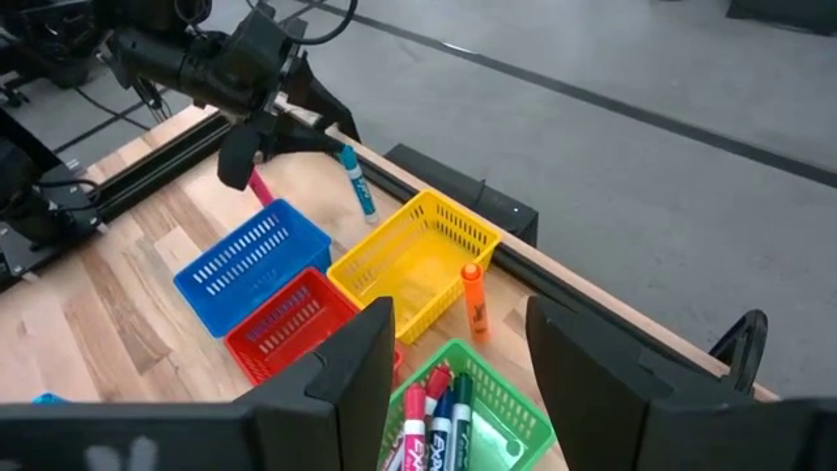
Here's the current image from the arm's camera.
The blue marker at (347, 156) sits 38.4 centimetres from the gripper's fingertips.
